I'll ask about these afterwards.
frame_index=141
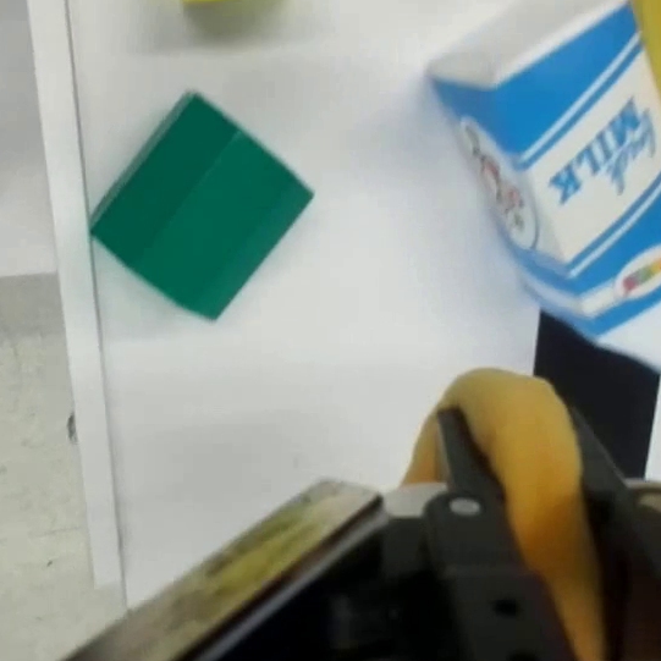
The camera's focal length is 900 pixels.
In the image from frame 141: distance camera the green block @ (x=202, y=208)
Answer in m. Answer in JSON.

{"answer_m": 0.198}

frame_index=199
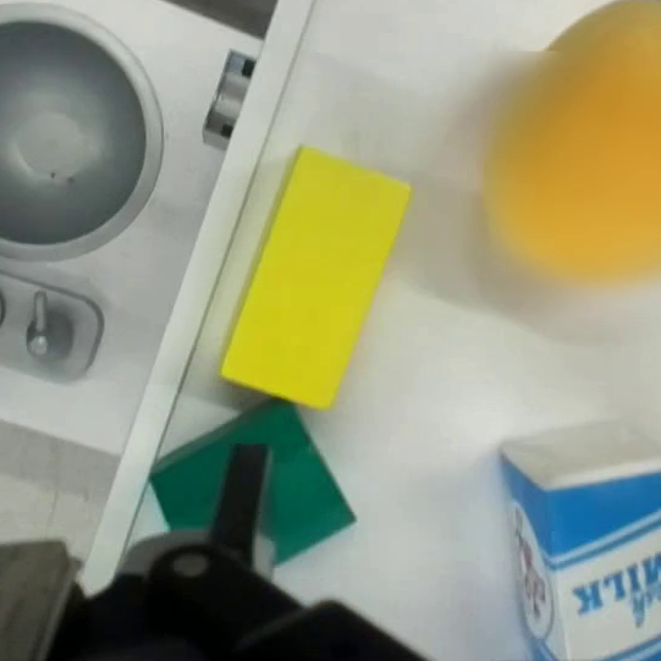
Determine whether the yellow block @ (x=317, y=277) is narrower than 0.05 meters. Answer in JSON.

{"answer": true}

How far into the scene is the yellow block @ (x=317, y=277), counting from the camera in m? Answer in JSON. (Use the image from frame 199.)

{"answer_m": 0.212}

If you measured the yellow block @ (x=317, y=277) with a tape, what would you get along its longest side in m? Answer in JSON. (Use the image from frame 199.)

{"answer_m": 0.057}

